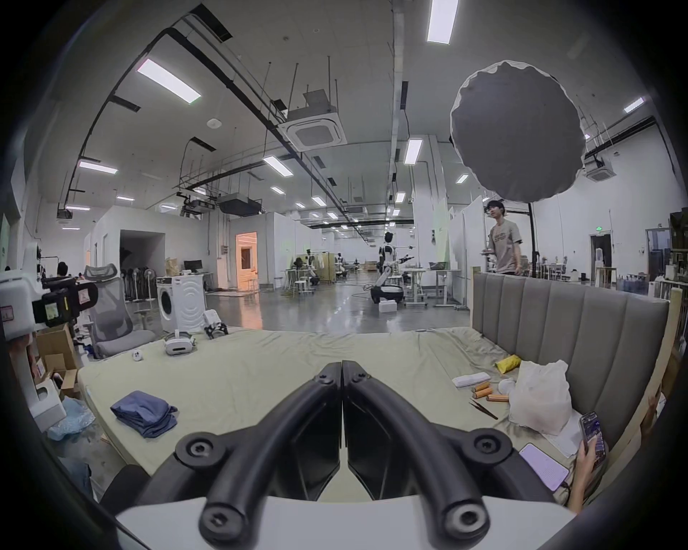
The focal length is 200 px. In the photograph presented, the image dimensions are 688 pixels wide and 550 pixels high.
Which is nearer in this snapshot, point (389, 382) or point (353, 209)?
point (389, 382)

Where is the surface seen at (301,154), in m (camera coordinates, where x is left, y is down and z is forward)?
(1.146, -3.270, 4.830)

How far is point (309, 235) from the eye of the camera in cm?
794.0

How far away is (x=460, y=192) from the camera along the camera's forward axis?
6.853 metres

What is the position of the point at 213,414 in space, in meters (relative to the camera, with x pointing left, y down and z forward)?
(0.401, 0.427, 0.442)

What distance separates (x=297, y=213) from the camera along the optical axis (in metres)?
8.024

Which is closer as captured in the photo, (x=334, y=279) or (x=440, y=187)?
(x=440, y=187)

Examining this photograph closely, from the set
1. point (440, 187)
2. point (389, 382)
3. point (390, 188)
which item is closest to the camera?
point (389, 382)

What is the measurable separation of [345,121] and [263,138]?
2671 mm

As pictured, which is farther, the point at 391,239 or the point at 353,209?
the point at 353,209

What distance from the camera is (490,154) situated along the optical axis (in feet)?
2.631

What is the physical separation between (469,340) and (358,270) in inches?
263.09

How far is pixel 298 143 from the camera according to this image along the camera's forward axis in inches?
131.22

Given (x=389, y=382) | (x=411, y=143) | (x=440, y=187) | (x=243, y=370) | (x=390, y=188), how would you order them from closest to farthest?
(x=389, y=382) → (x=243, y=370) → (x=411, y=143) → (x=440, y=187) → (x=390, y=188)

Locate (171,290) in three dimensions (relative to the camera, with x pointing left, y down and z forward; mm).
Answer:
(2351, 200, 2112)

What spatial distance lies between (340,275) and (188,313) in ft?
18.753

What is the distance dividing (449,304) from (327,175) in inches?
274.98

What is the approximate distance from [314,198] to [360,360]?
7.606 metres

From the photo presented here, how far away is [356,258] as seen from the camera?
25.188ft

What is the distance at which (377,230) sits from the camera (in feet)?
24.843

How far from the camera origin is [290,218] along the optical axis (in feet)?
25.140

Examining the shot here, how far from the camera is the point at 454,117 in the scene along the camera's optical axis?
2.521 ft

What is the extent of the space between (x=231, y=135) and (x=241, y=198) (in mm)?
2245
